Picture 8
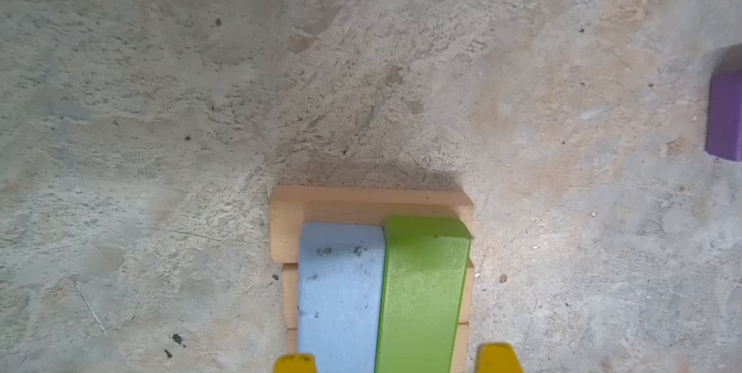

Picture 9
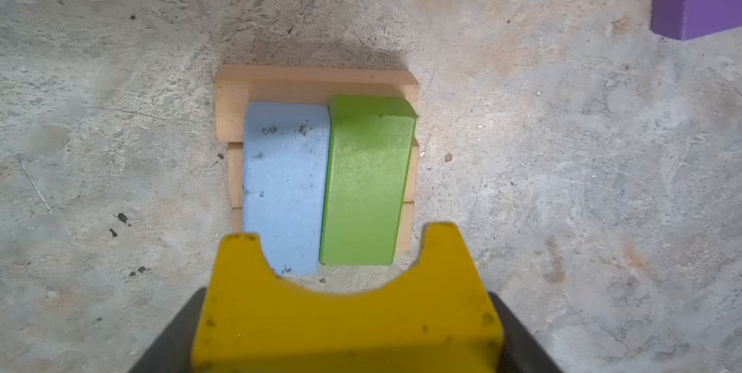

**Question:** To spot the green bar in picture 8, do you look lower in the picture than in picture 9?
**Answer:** yes

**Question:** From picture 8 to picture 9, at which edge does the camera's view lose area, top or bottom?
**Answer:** top

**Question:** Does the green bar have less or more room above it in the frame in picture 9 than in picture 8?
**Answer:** less

